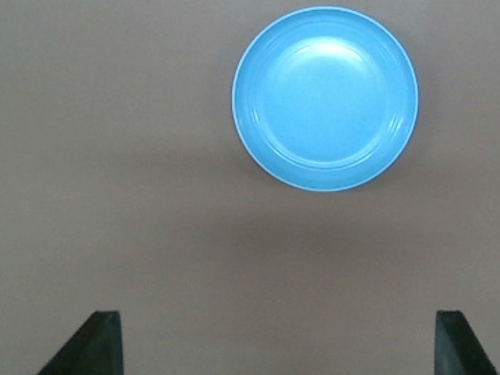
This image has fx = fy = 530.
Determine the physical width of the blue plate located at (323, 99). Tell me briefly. That'd be about 7.8 inches.
